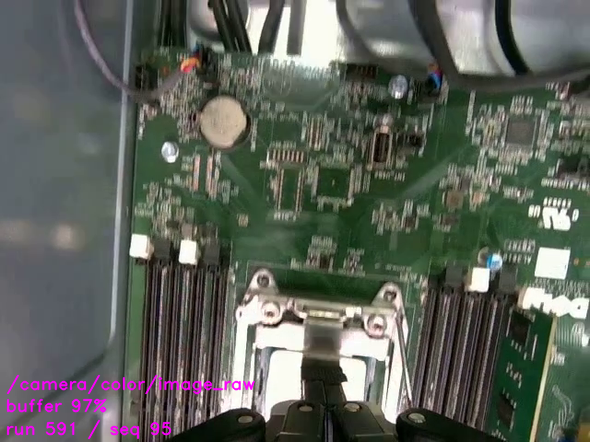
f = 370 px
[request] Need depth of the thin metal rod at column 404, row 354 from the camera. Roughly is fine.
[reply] 0.16 m
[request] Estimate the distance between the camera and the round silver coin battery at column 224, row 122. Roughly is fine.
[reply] 0.15 m
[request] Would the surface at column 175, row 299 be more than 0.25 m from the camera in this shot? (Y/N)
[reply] N
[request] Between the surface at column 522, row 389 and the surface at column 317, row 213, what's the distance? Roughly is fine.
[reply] 0.10 m
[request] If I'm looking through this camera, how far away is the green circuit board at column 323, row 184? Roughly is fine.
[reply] 0.16 m
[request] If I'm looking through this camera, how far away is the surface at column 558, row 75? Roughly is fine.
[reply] 0.14 m
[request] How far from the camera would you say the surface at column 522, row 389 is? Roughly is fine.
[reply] 0.14 m
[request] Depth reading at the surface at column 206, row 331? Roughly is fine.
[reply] 0.17 m
